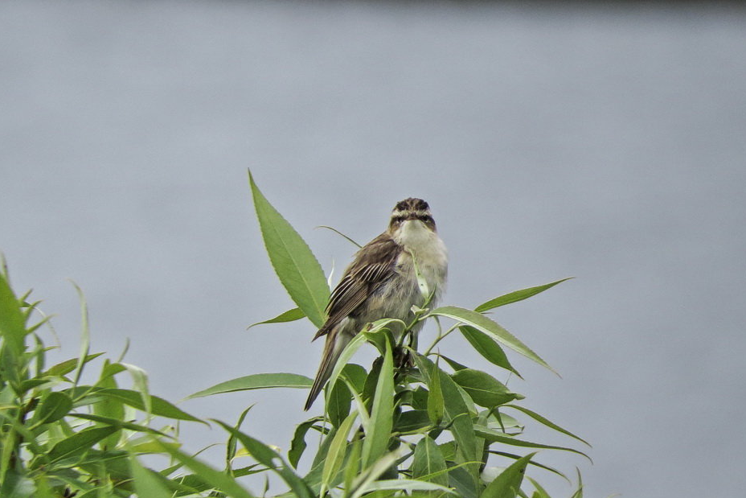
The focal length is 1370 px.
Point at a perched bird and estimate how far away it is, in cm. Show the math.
Location: (383, 281)
Edges: (305, 407), (432, 218)
Size in pixels = sqrt((432 - 305)**2 + (407 - 218)**2) = 228 px
Real size ~ 10.3 cm
Depth = focal length * real size / size in pixels = 1370 * 10.3 / 228 = 61.9 cm
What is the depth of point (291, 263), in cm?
36.5
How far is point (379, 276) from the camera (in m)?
0.620
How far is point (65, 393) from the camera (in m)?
0.329
